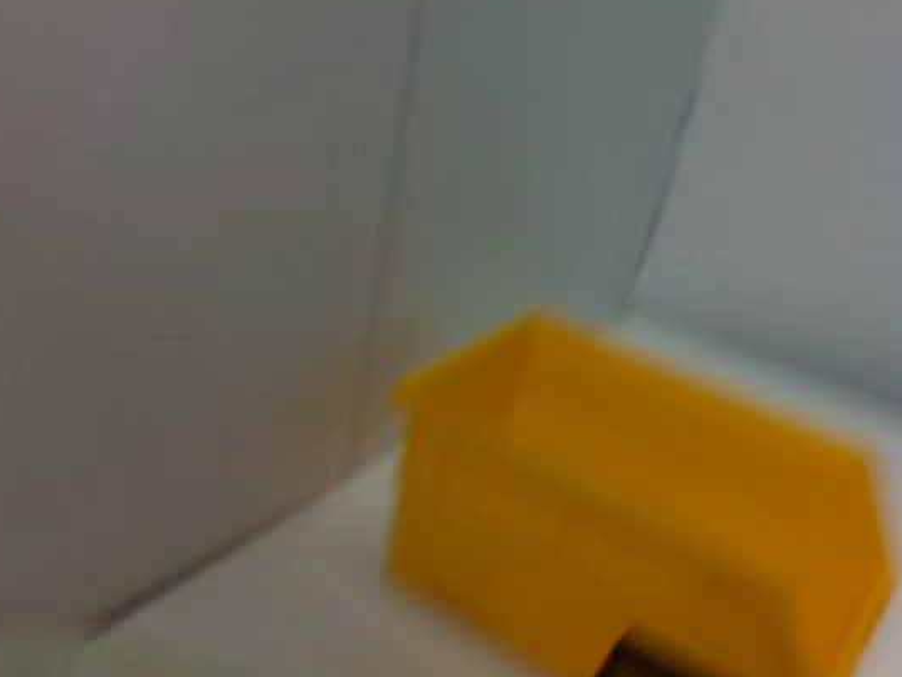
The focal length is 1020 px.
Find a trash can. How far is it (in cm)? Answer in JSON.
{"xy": [635, 540], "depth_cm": 42.8}
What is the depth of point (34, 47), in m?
0.324
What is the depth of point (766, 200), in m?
0.836
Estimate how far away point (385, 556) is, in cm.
55.6
